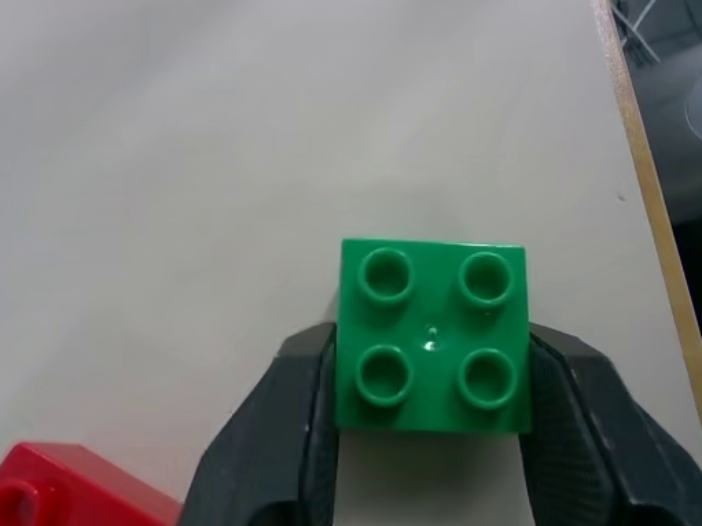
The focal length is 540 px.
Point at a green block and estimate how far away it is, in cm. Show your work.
Location: (433, 316)
Endpoints: (338, 332), (528, 339)
Size in pixels = sqrt((528 - 338)^2 + (339 - 332)^2) = 190 px
True size: about 3.2 cm
Depth = focal length * true size / size in pixels = 540 * 3.2 / 190 = 9.1 cm
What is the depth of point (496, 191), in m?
0.114
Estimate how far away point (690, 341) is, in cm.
10.9
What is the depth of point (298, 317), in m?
0.100
